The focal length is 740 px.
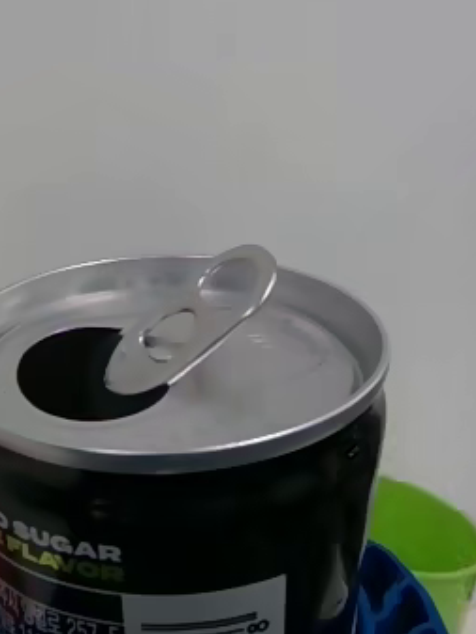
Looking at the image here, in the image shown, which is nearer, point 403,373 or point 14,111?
point 14,111

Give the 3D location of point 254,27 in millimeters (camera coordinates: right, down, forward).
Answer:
(10, -174, 442)

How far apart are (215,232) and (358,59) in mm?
159

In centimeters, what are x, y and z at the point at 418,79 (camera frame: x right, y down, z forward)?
(13.0, -17.2, 54.4)

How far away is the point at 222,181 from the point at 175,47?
85mm

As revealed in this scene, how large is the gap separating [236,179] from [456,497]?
1.389 feet

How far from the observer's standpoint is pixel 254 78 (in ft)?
1.483

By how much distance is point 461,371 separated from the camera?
674 mm

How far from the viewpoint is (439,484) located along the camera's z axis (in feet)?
2.297

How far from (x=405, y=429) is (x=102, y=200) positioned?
14.17 inches

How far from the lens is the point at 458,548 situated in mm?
531

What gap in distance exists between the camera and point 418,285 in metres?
0.604

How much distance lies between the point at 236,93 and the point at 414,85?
0.539 ft

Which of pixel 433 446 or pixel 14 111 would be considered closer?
pixel 14 111

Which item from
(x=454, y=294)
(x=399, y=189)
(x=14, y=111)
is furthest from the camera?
(x=454, y=294)

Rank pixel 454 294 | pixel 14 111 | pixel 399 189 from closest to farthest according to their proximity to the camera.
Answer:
pixel 14 111
pixel 399 189
pixel 454 294

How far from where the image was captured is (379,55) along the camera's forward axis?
51.3 cm

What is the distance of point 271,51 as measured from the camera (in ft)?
1.493

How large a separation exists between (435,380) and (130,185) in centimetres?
35.6

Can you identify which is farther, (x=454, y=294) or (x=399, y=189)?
(x=454, y=294)

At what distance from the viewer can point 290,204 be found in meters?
0.496

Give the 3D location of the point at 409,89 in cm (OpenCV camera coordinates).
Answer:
(12.3, -16.4, 54.0)

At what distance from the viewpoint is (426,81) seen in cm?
54.9
